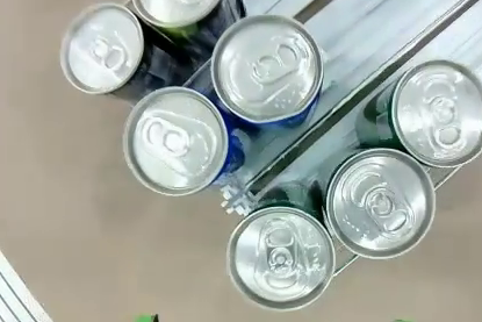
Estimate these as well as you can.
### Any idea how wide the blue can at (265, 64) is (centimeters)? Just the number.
5.2

